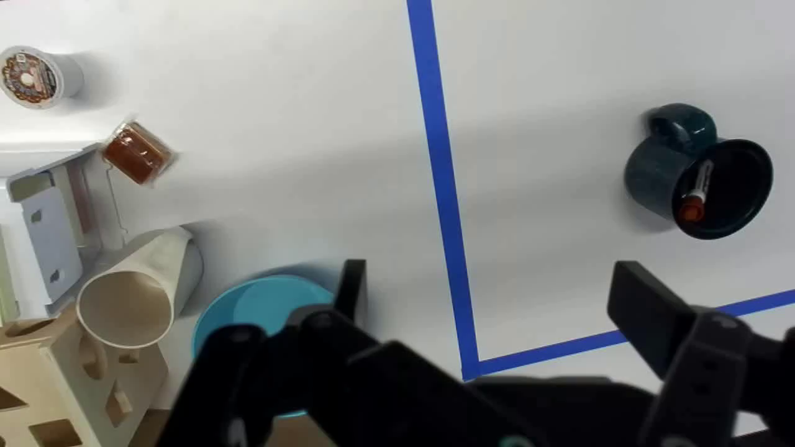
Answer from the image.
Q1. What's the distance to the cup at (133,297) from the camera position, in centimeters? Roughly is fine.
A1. Looks like 43 cm.

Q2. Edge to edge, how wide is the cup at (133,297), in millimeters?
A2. My estimate is 76 mm.

